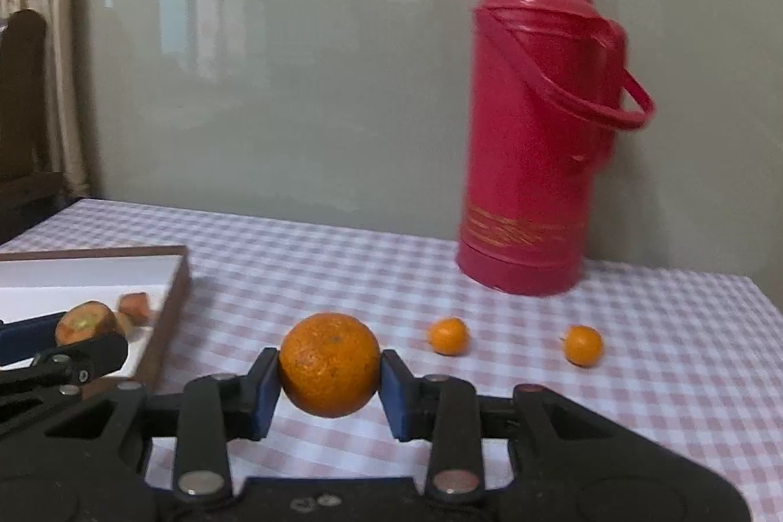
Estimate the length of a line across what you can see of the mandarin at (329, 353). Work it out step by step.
Real size ≈ 3.4 cm
Edges: (326, 417), (332, 312)
Apparent size = √((332 - 326)² + (417 - 312)²) = 105 px
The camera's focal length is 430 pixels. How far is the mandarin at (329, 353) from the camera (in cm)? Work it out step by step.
Distance = focal length · real size / apparent size = 430 · 3.4 / 105 = 13.9 cm
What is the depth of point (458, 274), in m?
0.467
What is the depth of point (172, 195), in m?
0.732
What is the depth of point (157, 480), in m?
0.216
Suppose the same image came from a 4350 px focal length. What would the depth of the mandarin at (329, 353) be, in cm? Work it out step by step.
Distance = focal length · real size / apparent size = 4350 · 3.4 / 105 = 140.9 cm
